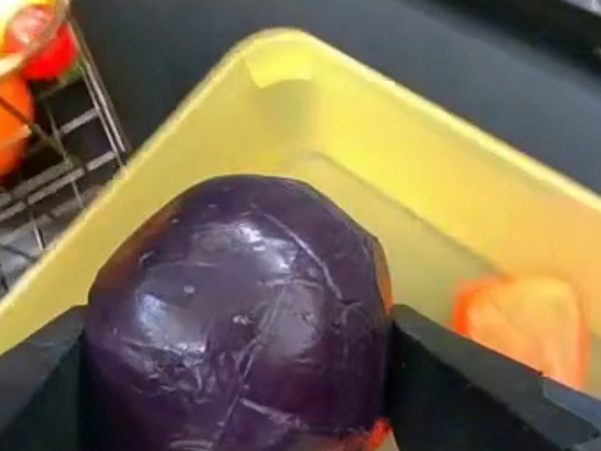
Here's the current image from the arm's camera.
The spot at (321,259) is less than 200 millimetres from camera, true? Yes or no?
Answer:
yes
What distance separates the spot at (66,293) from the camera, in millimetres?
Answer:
188
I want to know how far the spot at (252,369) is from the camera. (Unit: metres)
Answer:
0.08
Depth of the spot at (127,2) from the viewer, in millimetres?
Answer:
303
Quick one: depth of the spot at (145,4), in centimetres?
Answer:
30
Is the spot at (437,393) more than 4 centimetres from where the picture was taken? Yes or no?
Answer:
yes
